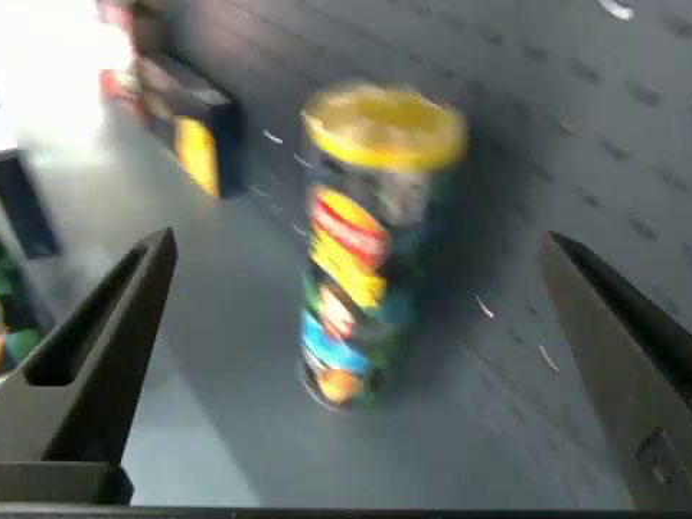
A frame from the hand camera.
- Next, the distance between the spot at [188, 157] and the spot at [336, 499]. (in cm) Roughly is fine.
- 40 centimeters.
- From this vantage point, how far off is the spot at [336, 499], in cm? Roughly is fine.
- 31 centimeters.
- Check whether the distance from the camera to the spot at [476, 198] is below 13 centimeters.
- Nope.
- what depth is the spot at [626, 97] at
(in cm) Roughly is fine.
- 20 centimeters.
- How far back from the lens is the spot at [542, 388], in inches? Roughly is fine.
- 11 inches.
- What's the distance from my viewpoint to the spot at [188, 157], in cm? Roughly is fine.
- 54 centimeters.
